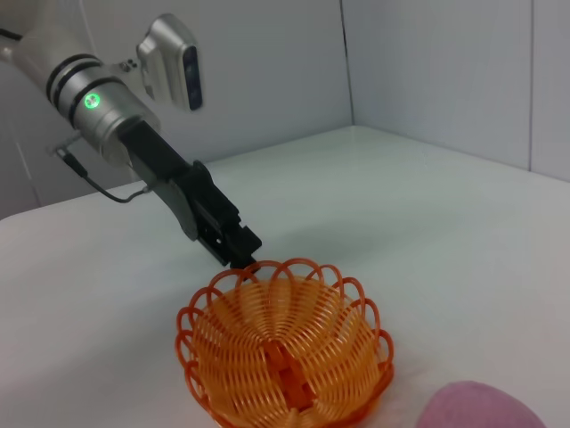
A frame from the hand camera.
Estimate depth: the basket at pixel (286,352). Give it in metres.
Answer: The camera is 0.365 metres from the basket at pixel (286,352).
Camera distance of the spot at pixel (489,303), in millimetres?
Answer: The camera is 394 millimetres from the spot at pixel (489,303).
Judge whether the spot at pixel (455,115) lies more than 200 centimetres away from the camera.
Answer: Nope.
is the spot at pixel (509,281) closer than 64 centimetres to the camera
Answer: Yep.
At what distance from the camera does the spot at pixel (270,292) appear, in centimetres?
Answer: Somewhere near 40.4 centimetres.
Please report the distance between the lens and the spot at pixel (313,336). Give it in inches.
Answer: 14.6 inches.
